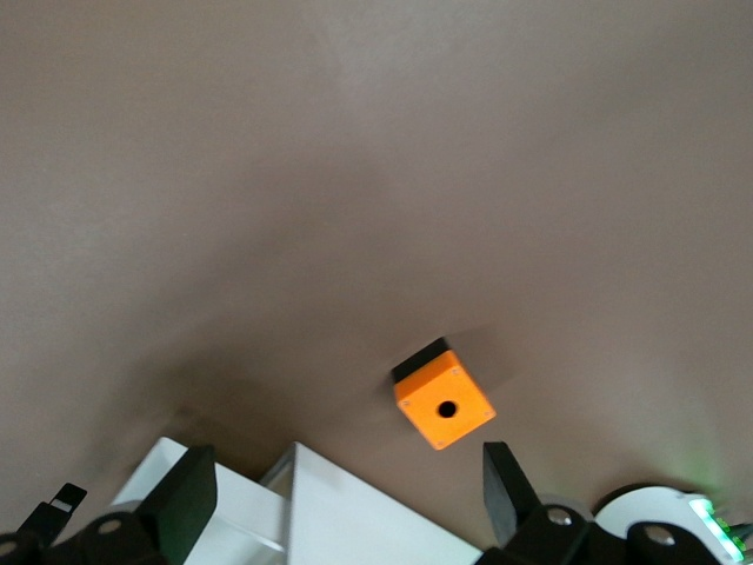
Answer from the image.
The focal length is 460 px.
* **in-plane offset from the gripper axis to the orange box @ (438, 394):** Right: 7.3 cm, then down: 8.4 cm.
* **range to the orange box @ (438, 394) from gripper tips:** 30.5 cm.
